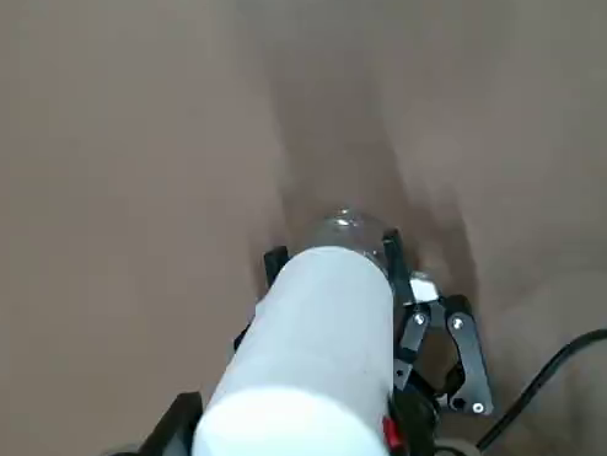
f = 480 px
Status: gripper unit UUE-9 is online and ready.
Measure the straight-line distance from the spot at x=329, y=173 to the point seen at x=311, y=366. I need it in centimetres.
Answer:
16.9cm
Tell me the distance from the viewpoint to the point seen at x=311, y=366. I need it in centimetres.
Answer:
13.1cm
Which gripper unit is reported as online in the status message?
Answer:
UUE-9
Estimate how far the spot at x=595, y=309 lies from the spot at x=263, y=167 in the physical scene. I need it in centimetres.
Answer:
21.9cm
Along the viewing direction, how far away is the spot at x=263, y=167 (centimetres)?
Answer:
29.1cm
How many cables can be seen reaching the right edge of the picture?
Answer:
One cable
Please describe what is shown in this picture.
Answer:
A white cylindrical object and a clear, rounded item beyond it are seen between the black fingers of a gripper, against a plain brown surface.
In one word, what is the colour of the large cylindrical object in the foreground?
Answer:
White
